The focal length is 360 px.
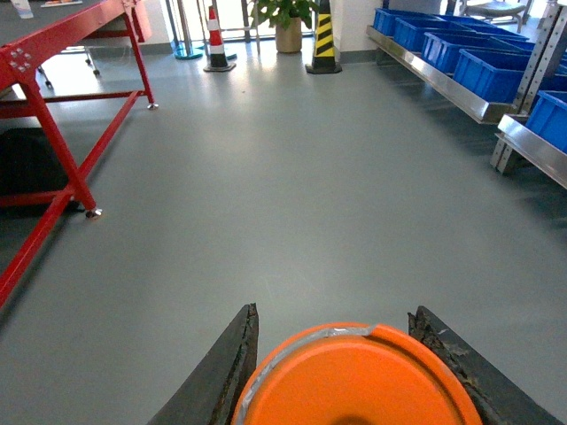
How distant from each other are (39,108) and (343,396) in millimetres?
1751

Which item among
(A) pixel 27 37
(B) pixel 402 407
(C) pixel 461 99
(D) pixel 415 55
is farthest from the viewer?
(D) pixel 415 55

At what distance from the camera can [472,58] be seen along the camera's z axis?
6.362 ft

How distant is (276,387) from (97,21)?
2.476 metres

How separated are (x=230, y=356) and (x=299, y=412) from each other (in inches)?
0.69

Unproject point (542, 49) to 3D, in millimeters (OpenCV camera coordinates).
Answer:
(1141, -774, 1587)

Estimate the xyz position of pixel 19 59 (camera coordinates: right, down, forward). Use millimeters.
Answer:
(-996, -595, 1304)

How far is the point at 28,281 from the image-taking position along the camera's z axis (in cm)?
147.7

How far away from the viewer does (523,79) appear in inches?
67.49

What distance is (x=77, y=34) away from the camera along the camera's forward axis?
5.726 ft

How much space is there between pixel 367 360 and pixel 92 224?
6.423 feet

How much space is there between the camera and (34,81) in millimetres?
1364

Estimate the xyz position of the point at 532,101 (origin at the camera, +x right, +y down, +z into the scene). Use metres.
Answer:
(1.166, -0.572, 1.684)

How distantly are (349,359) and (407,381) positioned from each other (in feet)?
0.037

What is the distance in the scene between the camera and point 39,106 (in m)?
1.405

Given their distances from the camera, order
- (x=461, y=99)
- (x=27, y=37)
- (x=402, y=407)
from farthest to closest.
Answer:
1. (x=461, y=99)
2. (x=27, y=37)
3. (x=402, y=407)

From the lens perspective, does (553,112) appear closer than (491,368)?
No

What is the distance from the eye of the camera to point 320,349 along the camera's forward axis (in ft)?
0.230

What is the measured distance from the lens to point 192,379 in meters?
0.068

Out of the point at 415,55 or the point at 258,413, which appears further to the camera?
the point at 415,55

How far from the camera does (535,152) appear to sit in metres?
1.522

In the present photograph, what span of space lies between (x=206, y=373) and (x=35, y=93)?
1706mm

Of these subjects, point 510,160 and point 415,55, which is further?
point 415,55
